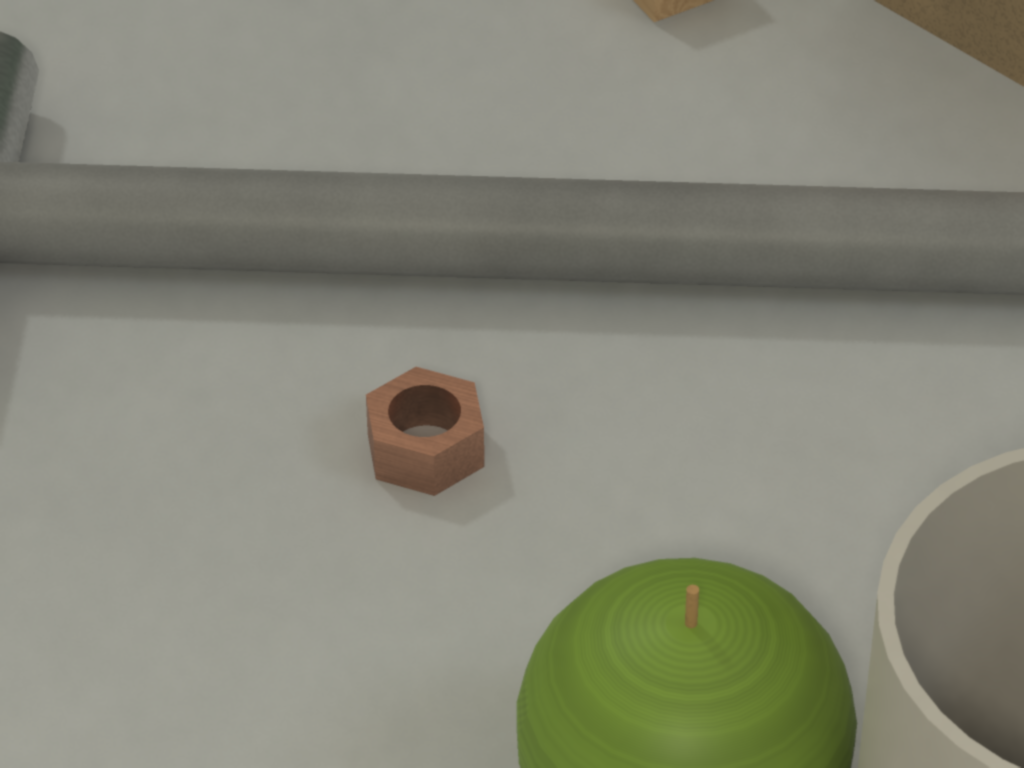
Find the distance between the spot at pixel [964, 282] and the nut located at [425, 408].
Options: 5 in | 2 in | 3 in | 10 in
5 in

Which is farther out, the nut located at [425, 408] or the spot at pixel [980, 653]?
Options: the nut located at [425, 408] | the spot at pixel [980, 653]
the nut located at [425, 408]

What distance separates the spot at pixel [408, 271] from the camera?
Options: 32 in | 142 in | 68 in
32 in

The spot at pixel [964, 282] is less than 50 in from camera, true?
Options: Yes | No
Yes

